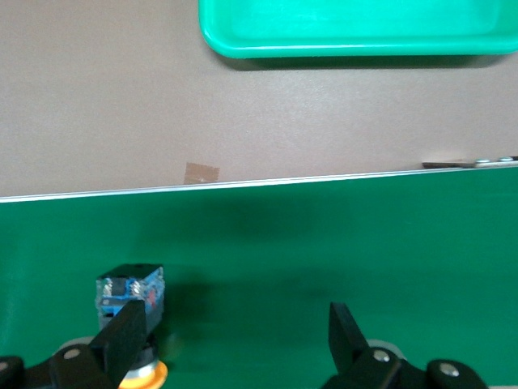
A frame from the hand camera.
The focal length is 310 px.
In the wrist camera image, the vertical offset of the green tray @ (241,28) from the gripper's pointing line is 185 mm up.
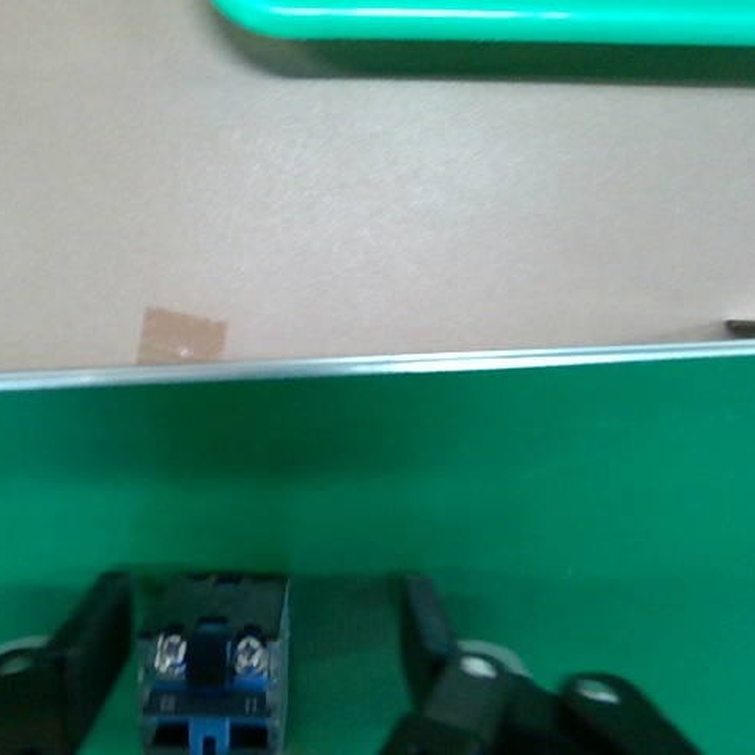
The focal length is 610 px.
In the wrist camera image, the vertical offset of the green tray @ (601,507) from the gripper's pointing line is 30 mm up.
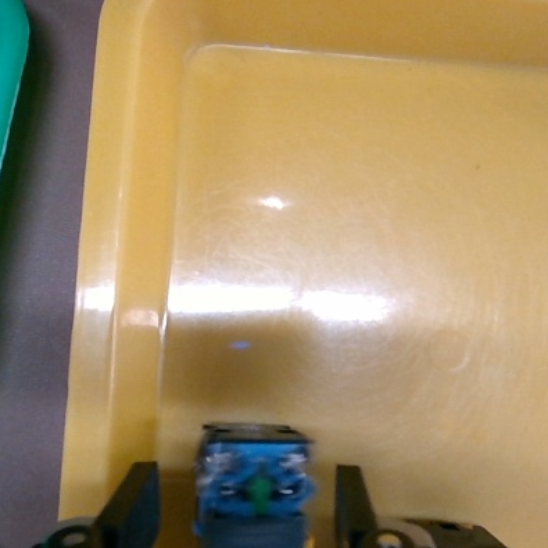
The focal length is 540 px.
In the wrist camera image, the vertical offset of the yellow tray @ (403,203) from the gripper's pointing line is 91 mm up.
